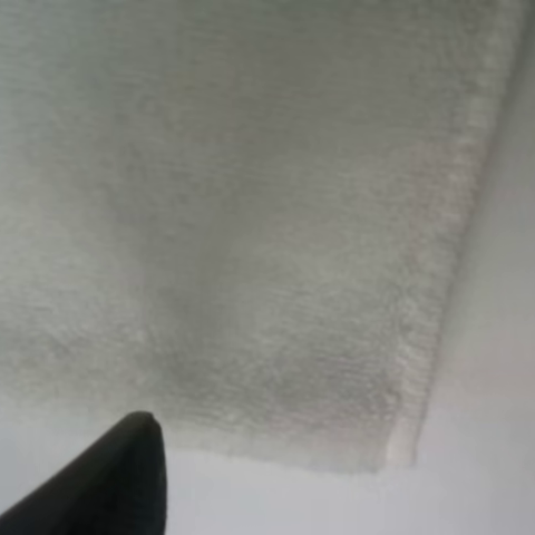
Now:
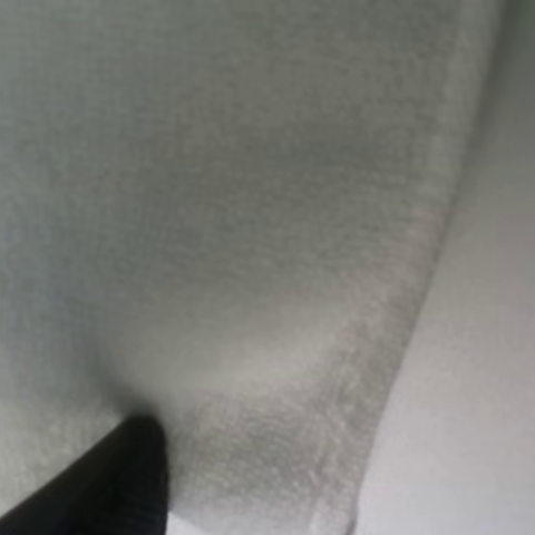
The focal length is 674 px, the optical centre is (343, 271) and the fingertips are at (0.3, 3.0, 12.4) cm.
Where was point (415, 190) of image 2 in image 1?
[456, 141]
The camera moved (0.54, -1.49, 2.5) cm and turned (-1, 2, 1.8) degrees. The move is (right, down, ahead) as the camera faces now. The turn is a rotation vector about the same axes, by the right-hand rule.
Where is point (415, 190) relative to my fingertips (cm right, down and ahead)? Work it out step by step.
In image 1: (456, 141)
Lens distortion: small
Corrected for the turn = (456, 141) rotated by (1, -2, -1.8) degrees = (428, 126)
Shift in y = 126 - 190 = -64 px
Pixels from centre = 126 - 271 = -145 px
Depth = (focal length × move down - pixels from centre × move ahead) / shift = (674 × (-1.49) - (-145) × 2.5) / (-64) = (-1004.26 - (-362.5)) / (-64) = -641.76 / (-64) = 10.0 cm
Right of the camera = (x - centre x) × depth / focal length = (415 - 343) × 10.0 / 674 = 1.1 cm
Down from the camera = (y - centre y) × depth / focal length = (190 - 271) × 10.0 / 674 = -1.2 cm
Offset = (right, down, depth) - fingertips = (1.1, -1.2, 10.0) - (0.3, 3.0, 12.4) = (0.8, -4.2, -2.4) cm
Between the fingers? no
